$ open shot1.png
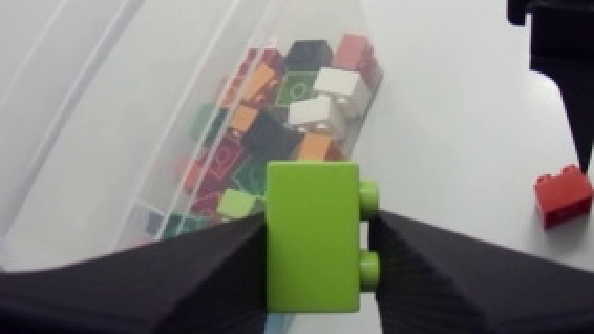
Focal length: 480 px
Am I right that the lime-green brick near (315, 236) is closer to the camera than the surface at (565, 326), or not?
No.
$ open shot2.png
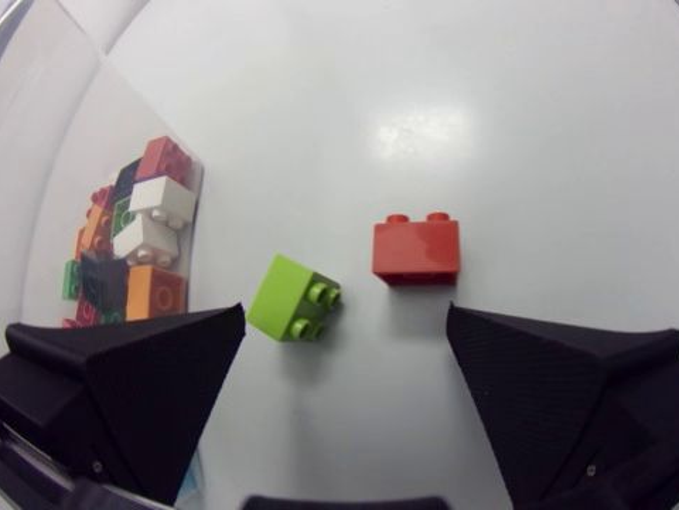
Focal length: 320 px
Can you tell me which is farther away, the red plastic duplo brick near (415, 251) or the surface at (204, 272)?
The surface at (204, 272).
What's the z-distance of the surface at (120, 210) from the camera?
0.132 meters.
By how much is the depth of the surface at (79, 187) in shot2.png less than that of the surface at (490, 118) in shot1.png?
0.197 meters.
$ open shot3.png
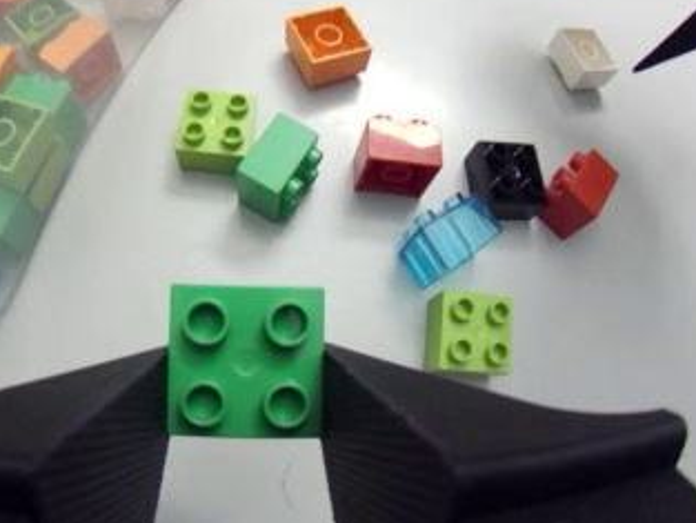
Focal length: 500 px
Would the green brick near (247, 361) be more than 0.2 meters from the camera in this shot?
No.
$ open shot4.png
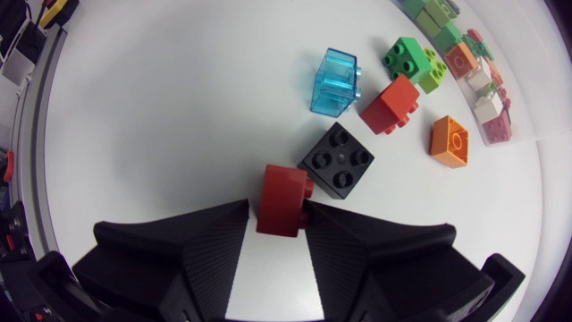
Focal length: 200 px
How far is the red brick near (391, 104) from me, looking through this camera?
0.104 meters.
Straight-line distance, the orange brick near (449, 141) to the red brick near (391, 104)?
0.072 meters.
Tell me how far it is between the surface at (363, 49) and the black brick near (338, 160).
0.108 meters.
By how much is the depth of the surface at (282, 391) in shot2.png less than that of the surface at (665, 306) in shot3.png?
0.091 meters.
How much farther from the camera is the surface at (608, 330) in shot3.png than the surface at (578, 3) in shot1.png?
0.082 meters.
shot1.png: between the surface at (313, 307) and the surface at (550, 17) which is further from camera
The surface at (550, 17).
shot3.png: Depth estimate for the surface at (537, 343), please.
0.219 meters.
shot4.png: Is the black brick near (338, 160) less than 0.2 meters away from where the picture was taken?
Yes.
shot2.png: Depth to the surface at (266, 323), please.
0.126 meters.
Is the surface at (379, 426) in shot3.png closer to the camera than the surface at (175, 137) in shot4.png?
Yes.
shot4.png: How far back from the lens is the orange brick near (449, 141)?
0.118 meters.
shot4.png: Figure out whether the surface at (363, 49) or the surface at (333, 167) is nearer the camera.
The surface at (333, 167).
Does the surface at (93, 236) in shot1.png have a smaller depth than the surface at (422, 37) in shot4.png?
No.
